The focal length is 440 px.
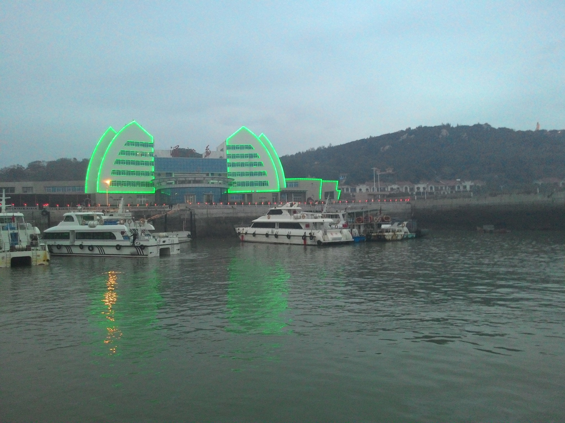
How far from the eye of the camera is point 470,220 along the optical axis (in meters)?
67.0

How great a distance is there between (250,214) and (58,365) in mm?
55940

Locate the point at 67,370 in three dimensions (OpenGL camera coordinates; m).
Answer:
(-5.46, -4.04, -11.27)

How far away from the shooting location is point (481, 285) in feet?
70.4

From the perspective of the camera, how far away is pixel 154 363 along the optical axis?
37.9ft

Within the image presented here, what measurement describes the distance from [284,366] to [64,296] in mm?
14453

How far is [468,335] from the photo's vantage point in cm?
1342

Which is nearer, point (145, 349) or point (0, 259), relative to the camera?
point (145, 349)

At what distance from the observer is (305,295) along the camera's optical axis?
20.3 meters

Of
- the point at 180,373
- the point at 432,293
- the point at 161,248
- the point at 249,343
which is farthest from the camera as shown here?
the point at 161,248

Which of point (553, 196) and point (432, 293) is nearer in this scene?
point (432, 293)

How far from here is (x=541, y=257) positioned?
31.2 m

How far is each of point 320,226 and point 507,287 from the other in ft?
91.6

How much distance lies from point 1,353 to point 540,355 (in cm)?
1479

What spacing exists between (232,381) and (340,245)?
36579 mm

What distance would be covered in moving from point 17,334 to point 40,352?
273 centimetres

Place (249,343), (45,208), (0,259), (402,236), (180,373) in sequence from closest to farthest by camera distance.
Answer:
(180,373) < (249,343) < (0,259) < (402,236) < (45,208)

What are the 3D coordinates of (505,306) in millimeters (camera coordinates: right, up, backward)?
(8512, -3644, -16891)

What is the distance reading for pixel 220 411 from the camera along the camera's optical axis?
350 inches

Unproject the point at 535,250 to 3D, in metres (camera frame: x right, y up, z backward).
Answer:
(20.06, -3.12, -35.19)

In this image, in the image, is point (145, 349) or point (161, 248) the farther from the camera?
point (161, 248)

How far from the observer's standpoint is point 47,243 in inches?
1586

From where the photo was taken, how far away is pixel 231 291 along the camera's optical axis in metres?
21.5
